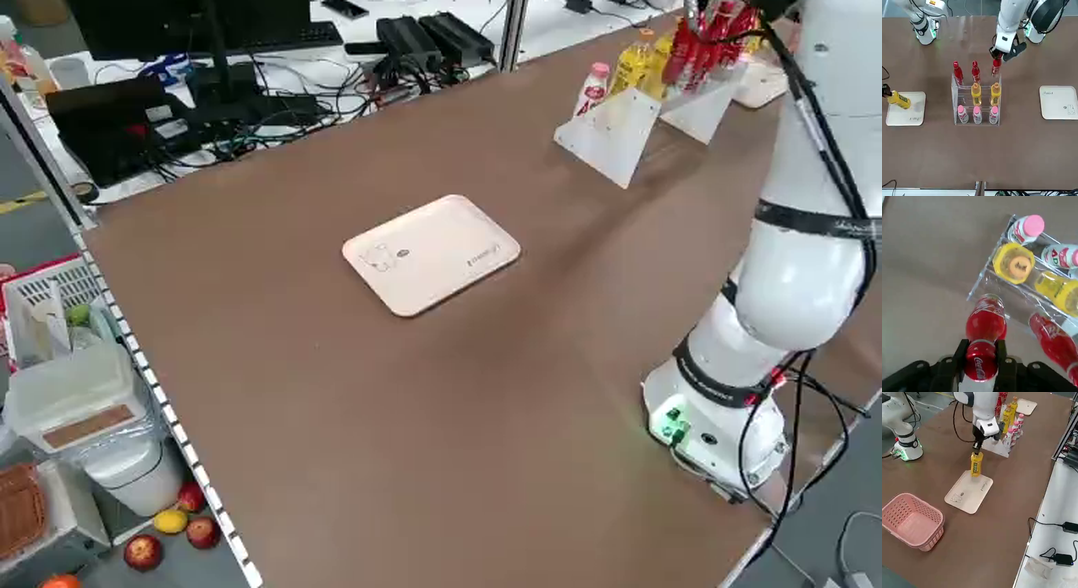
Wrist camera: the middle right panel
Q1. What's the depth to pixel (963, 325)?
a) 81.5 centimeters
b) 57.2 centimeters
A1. b

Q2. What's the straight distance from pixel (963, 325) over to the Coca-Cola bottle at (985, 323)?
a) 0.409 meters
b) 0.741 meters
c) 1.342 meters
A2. a

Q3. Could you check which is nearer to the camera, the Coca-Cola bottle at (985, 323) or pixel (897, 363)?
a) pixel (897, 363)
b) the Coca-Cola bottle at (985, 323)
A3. b

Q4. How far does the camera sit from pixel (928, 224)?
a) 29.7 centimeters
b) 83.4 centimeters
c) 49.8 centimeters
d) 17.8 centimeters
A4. c

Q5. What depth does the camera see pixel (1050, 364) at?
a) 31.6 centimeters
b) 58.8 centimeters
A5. b

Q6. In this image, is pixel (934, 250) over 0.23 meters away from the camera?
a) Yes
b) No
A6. a

